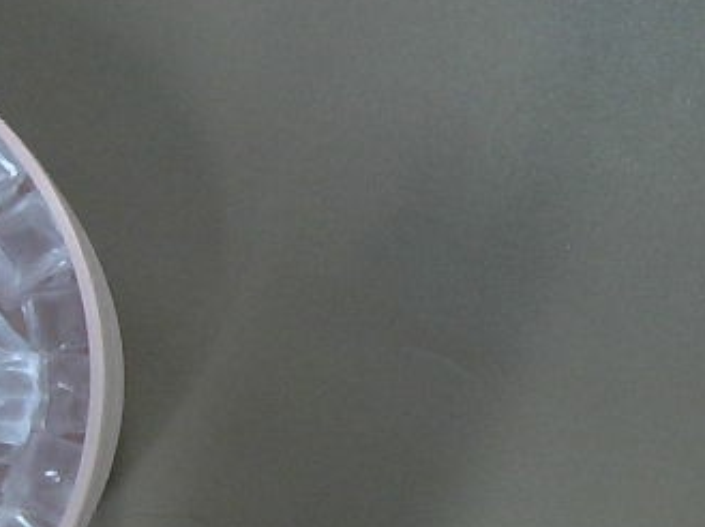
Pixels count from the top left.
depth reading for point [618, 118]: 0.35 metres
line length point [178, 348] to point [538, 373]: 0.13 metres
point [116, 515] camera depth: 0.36 metres
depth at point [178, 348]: 0.36 metres
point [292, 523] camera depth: 0.35 metres
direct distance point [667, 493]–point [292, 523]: 0.13 metres
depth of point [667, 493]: 0.33 metres
